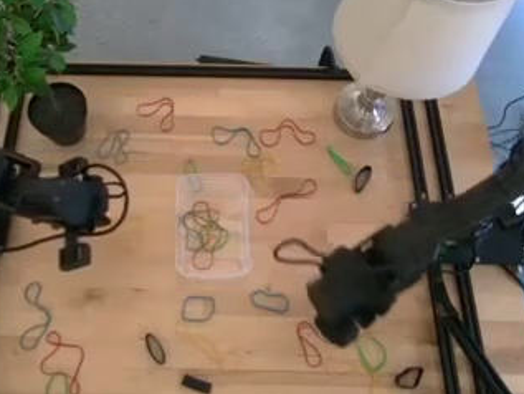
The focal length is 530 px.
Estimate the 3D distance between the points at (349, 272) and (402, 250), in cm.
8.7
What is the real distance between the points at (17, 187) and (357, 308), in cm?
53.7
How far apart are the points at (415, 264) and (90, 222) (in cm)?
48.3
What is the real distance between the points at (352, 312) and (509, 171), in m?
0.312
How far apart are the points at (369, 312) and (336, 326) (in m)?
0.057
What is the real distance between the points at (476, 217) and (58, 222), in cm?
57.9
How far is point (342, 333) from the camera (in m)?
0.787
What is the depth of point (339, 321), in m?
0.799
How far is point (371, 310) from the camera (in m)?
0.800
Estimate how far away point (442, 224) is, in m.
0.665
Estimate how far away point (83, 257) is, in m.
0.794
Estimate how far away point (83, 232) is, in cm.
83.3
